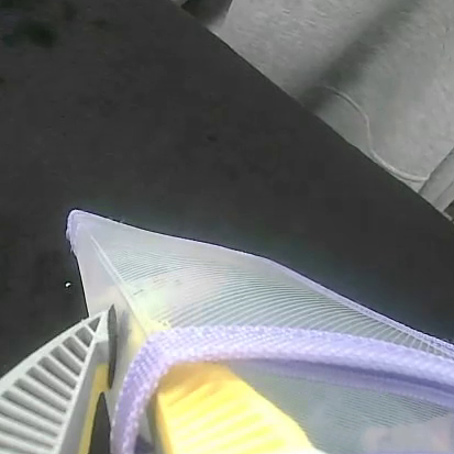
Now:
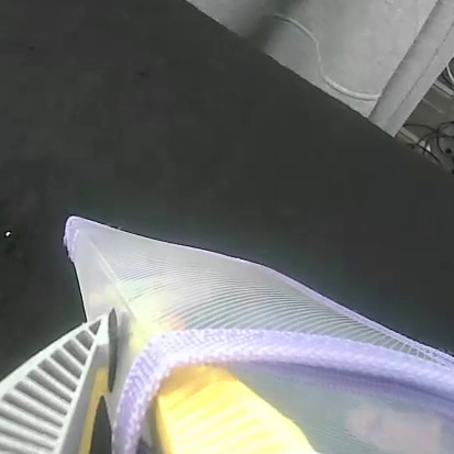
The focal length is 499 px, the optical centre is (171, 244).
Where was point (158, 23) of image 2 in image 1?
[228, 92]
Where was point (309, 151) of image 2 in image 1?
[366, 230]
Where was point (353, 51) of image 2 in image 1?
[405, 132]
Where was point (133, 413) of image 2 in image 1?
moved
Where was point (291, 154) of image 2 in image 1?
[349, 231]
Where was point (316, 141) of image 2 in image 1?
[373, 221]
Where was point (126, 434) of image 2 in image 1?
moved
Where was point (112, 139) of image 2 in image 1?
[174, 198]
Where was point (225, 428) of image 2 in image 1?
moved
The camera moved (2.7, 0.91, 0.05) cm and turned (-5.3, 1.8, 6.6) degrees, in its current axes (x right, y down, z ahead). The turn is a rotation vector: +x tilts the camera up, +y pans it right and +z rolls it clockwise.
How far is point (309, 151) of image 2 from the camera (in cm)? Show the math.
In image 1: (366, 230)
Lens distortion: small
Without the rotation = (366, 230) rotated by (5.3, -1.8, -6.6) degrees = (344, 163)
Disparity in x = 344 - 309 = 35 px
Pixels from centre = 344 - 171 = 173 px
Depth = (focal length * move right - pixels from centre * move ahead) / disparity = (499 * 2.7 - 173 * 0.05) / 35 = (1347.3 - 8.65) / 35 = 1338.65 / 35 = 38.2 cm
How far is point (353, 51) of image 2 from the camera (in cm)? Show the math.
In image 1: (405, 132)
Lens distortion: small
Without the rotation = (405, 132) rotated by (5.3, -1.8, -6.6) degrees = (375, 58)
Disparity in x = 375 - 353 = 22 px
Pixels from centre = 375 - 171 = 204 px
Depth = (focal length * move right - pixels from centre * move ahead) / disparity = (499 * 2.7 - 204 * 0.05) / 22 = (1347.3 - 10.2) / 22 = 1337.1 / 22 = 60.8 cm
